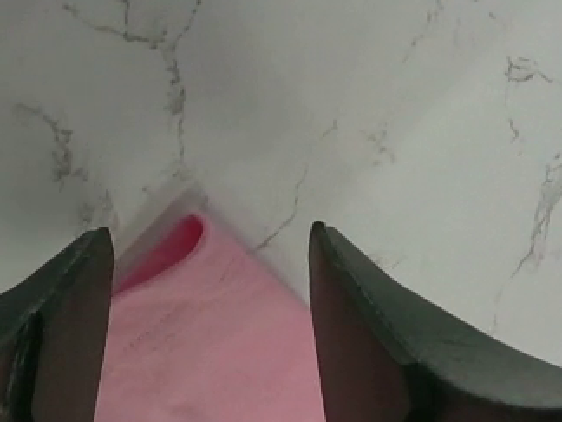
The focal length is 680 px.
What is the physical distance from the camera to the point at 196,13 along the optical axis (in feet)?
0.471

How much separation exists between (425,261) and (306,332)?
0.146ft

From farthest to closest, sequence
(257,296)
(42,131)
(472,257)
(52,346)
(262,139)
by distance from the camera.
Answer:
(472,257), (257,296), (262,139), (42,131), (52,346)

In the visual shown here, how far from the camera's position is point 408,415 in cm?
7.7

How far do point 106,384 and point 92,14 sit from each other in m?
0.095

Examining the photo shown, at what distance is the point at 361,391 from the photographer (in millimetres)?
101

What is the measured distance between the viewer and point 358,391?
0.341ft

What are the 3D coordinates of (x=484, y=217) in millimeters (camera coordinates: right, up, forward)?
(64, -2, 222)

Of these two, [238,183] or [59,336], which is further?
[238,183]

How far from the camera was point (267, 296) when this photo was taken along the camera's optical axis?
7.51 inches

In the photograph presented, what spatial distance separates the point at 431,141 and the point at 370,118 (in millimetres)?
24

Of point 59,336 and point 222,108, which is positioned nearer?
point 59,336

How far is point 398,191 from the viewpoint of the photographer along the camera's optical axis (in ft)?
0.651

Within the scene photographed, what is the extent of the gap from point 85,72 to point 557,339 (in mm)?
217

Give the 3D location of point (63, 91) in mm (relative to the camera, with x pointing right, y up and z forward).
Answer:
(-45, 25, 136)

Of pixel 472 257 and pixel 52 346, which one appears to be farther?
pixel 472 257

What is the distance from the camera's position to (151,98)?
0.147 m

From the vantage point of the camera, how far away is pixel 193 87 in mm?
151

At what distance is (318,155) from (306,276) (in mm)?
37

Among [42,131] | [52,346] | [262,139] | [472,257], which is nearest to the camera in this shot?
[52,346]

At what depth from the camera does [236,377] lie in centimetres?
19.8

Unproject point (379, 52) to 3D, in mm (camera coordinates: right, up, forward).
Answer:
(25, 40, 173)

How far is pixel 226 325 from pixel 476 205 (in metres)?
0.087
